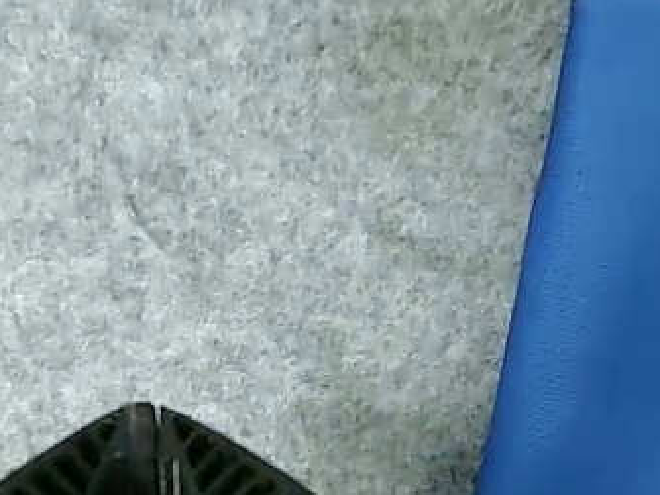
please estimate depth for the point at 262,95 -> Approx. 0.175 m.
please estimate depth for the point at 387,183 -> Approx. 0.184 m.
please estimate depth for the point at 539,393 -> Approx. 0.202 m.
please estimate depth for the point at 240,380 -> Approx. 0.193 m.
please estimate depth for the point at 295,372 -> Approx. 0.195 m.
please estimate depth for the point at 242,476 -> Approx. 0.110 m.
